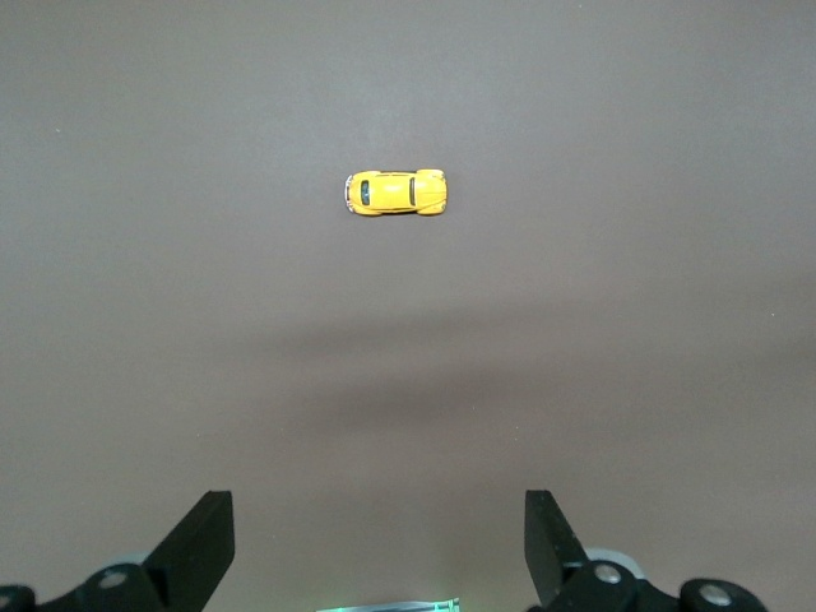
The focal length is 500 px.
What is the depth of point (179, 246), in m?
0.55
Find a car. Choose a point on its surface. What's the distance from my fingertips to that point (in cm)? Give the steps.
Where the fingertips would meet: pixel (380, 498), depth ≈ 16.4 cm
Car: pixel (397, 194), depth ≈ 51.9 cm
Forward = object depth - fingertip depth = 51.9 - 16.4 = 35.5 cm
Right of the fingertips ≈ -0.5 cm
Down from the fingertips ≈ -18.5 cm
Straight-line distance = sqrt(forward^2 + right^2 + down^2) = sqrt(35.5^2 + (-0.5)^2 + (-18.5)^2) = 40.0 cm
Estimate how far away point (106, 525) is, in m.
0.62
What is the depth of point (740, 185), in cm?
55.9
